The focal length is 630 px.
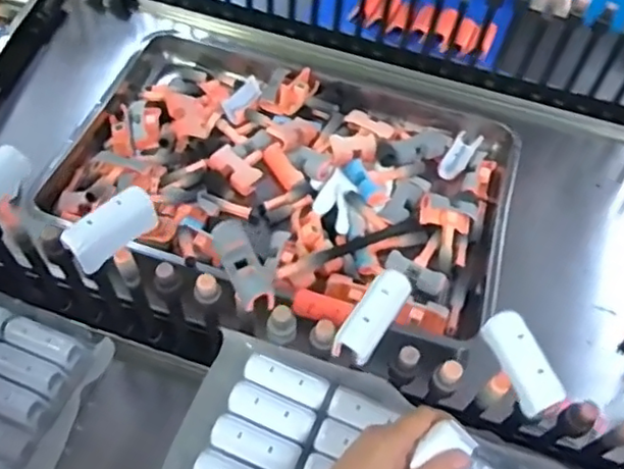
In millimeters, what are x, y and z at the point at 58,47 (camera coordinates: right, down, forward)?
(-446, -329, 1101)

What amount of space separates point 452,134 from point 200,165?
37.9cm

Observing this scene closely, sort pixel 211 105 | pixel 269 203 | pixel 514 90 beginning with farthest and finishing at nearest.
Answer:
pixel 514 90, pixel 211 105, pixel 269 203

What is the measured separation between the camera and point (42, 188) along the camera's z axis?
80.2 centimetres

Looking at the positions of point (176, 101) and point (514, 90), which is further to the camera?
point (514, 90)

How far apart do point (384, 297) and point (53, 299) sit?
0.416 meters

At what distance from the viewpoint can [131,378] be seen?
0.695m

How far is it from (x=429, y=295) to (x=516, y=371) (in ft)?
1.056

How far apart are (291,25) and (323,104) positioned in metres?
0.204

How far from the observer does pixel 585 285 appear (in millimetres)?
912

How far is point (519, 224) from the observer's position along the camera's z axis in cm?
94.0

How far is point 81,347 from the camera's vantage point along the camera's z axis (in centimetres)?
63.5

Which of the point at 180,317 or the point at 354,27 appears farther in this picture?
the point at 354,27

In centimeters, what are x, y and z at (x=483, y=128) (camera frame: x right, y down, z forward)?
(26.1, -16.0, 94.9)

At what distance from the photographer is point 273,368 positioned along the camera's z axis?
55.3 centimetres

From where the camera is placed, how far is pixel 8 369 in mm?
605

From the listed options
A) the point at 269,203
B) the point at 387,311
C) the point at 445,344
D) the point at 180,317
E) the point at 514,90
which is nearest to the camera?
the point at 387,311

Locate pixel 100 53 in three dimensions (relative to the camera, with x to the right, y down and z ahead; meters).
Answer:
(-0.381, -0.326, 1.125)

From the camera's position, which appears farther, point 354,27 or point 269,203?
point 354,27

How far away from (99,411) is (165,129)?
1.335 feet

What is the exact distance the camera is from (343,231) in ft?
2.662

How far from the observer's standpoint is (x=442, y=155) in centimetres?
90.0

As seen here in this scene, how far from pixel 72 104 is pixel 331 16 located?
19.43 inches
